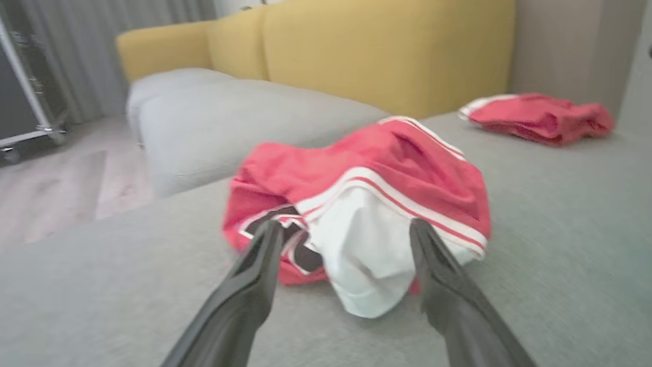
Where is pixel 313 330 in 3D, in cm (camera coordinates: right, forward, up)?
(-0.8, 19.2, -8.8)

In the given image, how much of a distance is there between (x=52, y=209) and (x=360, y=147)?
160.4cm

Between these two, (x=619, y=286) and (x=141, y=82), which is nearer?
(x=619, y=286)

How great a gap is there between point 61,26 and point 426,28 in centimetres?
333.0

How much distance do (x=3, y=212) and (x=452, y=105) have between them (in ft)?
5.871

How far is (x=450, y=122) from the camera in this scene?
0.542m

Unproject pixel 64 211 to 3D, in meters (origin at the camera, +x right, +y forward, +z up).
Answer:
(-1.032, 1.306, -0.111)

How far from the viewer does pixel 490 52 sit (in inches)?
30.95

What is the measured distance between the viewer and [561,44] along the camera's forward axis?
744 millimetres

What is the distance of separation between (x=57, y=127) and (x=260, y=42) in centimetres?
162.0

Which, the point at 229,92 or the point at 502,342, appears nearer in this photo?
the point at 502,342

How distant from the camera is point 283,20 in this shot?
1346mm

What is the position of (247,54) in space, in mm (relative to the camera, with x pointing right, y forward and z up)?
(-417, 1808, 689)

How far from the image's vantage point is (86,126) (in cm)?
274.7

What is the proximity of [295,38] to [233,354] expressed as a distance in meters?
1.343

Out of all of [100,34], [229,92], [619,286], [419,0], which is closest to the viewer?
[619,286]

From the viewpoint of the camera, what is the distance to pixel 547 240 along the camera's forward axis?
0.244m

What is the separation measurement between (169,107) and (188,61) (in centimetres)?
171.2

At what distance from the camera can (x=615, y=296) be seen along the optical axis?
196 millimetres

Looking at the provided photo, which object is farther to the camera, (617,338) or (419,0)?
(419,0)

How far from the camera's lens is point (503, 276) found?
0.215 metres

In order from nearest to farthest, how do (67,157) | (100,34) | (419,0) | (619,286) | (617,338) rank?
(617,338)
(619,286)
(419,0)
(67,157)
(100,34)

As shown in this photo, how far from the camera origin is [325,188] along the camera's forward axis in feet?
0.713
